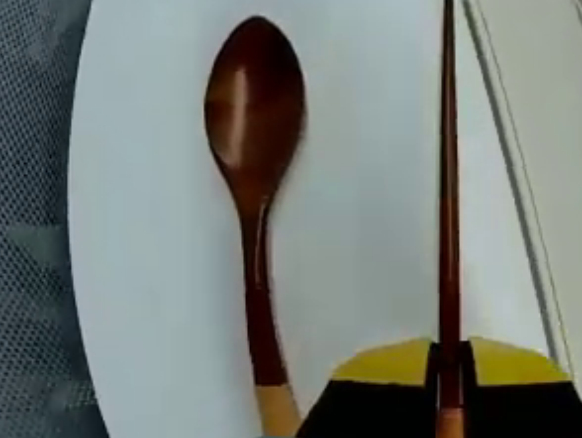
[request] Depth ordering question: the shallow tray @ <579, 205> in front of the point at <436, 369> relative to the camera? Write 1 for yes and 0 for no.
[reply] 0
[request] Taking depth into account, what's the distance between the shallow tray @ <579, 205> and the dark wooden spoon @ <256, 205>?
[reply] 11.8 centimeters
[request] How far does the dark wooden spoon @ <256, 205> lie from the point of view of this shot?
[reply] 15.0 centimeters
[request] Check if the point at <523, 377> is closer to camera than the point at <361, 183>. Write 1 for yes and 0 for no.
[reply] 1
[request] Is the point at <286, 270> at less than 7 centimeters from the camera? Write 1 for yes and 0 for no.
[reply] 0
